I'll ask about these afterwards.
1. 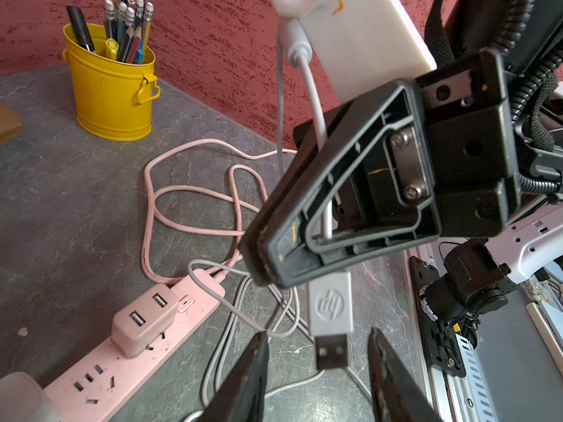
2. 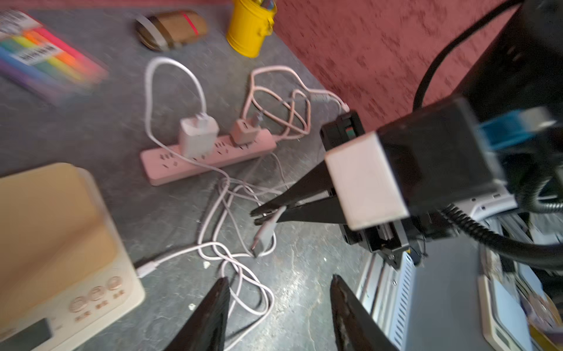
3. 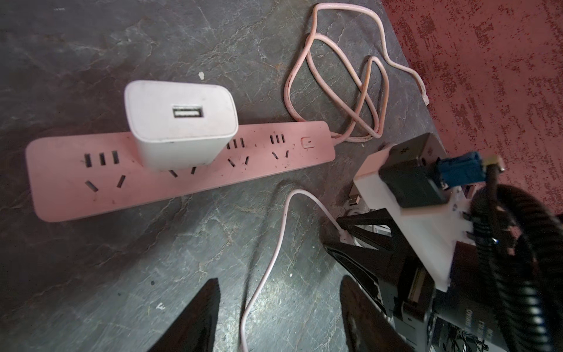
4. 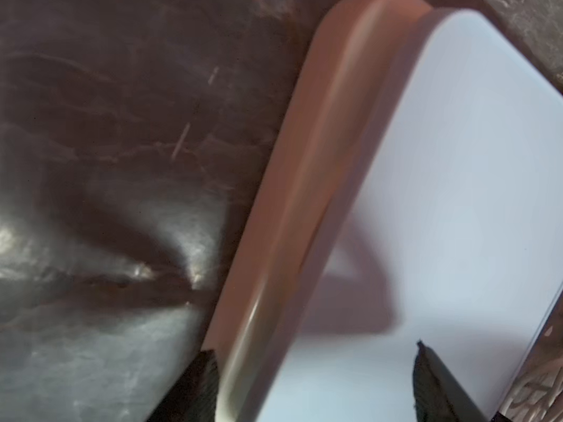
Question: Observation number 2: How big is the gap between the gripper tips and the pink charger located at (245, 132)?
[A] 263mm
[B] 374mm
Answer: [A]

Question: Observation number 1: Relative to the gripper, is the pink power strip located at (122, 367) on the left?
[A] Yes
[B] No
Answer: [A]

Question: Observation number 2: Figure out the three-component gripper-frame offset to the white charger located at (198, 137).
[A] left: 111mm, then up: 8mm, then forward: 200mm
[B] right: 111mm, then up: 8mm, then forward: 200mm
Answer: [A]

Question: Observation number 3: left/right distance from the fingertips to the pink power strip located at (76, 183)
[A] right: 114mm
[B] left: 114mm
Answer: [B]

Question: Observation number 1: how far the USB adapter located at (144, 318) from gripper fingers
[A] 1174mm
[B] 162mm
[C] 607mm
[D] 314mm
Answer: [B]

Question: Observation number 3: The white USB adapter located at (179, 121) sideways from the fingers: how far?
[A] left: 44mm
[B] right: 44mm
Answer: [A]

